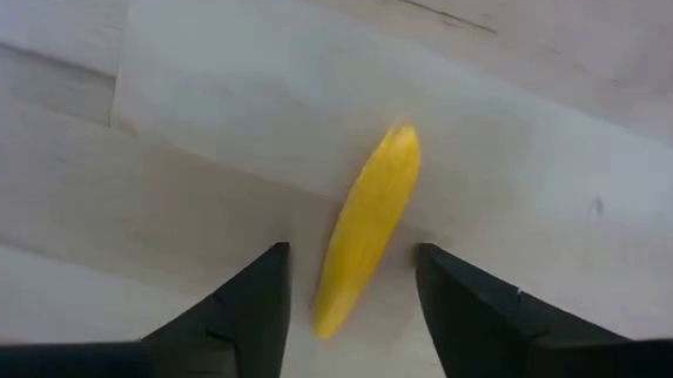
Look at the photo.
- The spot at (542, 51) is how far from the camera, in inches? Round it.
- The spot at (542, 51) sits about 4 inches away.
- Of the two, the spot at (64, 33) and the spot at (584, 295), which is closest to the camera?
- It looks like the spot at (64, 33) is nearer.
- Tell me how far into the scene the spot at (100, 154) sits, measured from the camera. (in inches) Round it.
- 4 inches or so.
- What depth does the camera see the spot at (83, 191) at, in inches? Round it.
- Close to 4 inches.
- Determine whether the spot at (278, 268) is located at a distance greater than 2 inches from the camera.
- yes
